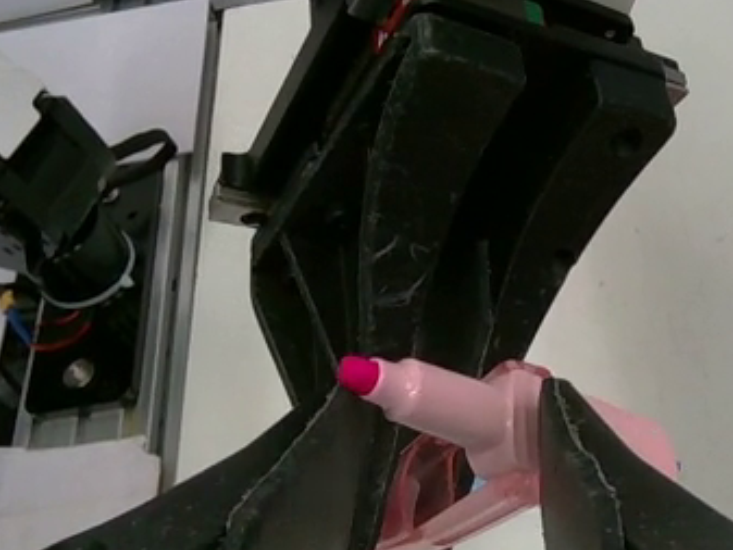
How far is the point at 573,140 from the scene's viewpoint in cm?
16.8

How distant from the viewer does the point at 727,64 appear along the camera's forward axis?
599 mm

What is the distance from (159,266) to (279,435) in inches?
19.69

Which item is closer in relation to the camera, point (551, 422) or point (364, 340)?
point (551, 422)

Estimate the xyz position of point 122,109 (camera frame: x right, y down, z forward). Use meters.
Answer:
(-0.190, -0.130, 0.708)

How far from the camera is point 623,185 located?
17.8cm

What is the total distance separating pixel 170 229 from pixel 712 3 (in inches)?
17.44

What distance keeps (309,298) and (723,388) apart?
33.9cm

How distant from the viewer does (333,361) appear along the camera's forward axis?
0.197m

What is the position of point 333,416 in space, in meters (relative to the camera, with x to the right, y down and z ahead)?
(-0.004, 0.021, 0.126)

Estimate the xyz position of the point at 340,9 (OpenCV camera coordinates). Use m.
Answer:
(-0.005, -0.052, 0.170)

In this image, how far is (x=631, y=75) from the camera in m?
0.170

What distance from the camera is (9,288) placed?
60.1 cm

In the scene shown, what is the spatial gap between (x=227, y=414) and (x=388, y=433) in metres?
0.355

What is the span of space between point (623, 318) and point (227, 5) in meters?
0.475

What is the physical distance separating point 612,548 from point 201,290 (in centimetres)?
52.7

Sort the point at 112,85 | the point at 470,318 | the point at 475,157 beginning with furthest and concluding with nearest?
the point at 112,85, the point at 470,318, the point at 475,157

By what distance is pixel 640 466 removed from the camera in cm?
9.9

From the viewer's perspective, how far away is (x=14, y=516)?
0.519 meters

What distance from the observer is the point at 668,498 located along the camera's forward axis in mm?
89

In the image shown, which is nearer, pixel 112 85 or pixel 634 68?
pixel 634 68

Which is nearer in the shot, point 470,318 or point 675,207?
point 470,318

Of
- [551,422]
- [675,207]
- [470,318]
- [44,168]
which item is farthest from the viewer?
[675,207]
